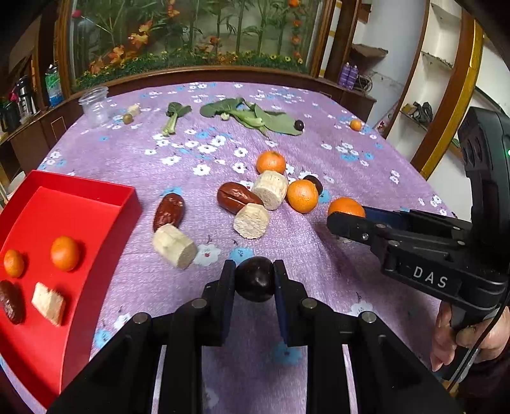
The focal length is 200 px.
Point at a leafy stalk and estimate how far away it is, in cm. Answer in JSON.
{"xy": [173, 116], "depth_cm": 32.1}
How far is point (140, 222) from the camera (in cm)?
17.4
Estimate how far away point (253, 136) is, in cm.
30.4
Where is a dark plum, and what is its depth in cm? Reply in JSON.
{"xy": [255, 284], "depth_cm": 10.3}
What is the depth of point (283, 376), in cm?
10.4
